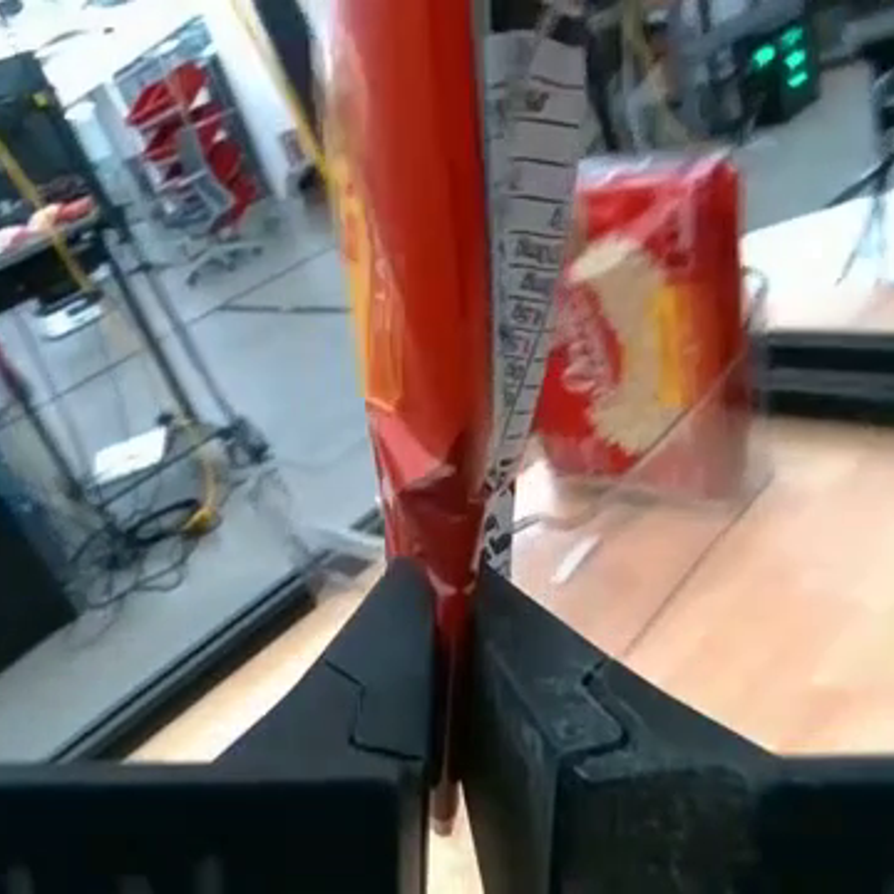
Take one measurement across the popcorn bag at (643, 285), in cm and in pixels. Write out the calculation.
True size ≈ 16.2 cm
Edges: (643, 160), (643, 485)
Size in the image = 485 - 160 = 325 px
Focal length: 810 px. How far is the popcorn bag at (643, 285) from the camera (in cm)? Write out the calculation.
Distance = focal length * true size / size in the image = 810 * 16.2 / 325 = 40.4 cm
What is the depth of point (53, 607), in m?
2.327
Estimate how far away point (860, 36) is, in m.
0.705
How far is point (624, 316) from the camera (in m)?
0.393
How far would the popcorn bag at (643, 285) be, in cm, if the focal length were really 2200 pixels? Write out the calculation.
Distance = focal length * true size / size in the image = 2200 * 16.2 / 325 = 109.7 cm
